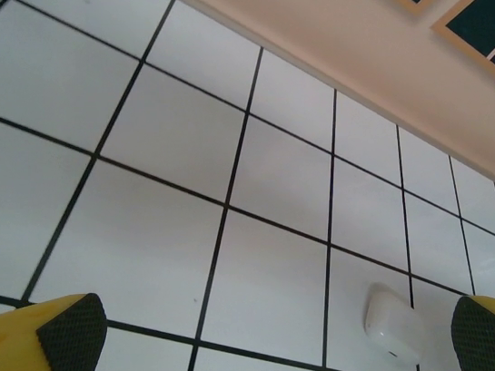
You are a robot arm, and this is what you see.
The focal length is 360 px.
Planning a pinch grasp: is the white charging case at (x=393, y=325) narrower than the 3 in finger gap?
Yes.

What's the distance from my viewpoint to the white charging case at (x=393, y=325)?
Somewhere near 11.3 in.

